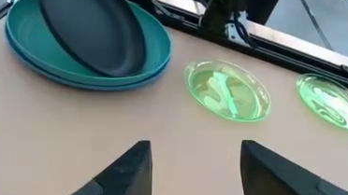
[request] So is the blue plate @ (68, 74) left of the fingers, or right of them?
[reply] From the hand's current position, the blue plate @ (68, 74) is to the left.
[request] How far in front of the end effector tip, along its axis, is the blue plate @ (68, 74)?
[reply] In the gripper's forward direction, the gap from the tips to the blue plate @ (68, 74) measures 0.296 m.
